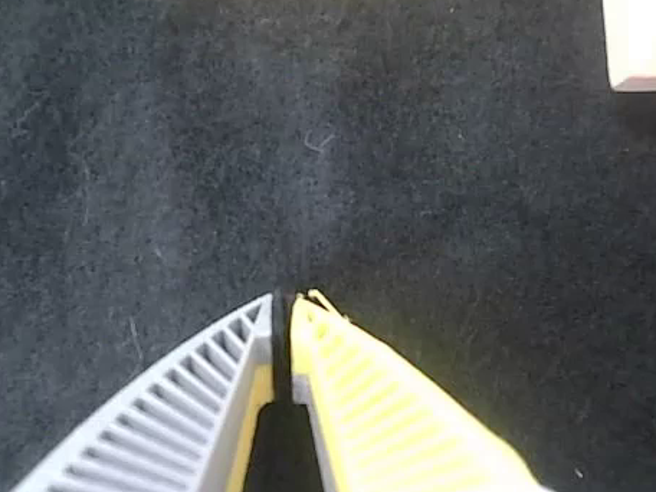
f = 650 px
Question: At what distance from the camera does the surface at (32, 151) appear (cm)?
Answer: 13.4 cm

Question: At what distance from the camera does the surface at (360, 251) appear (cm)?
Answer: 13.1 cm

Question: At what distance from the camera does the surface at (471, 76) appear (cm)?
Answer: 13.3 cm

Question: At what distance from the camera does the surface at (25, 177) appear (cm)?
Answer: 13.3 cm

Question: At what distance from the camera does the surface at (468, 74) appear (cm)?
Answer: 13.3 cm

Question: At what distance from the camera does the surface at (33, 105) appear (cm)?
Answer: 13.4 cm

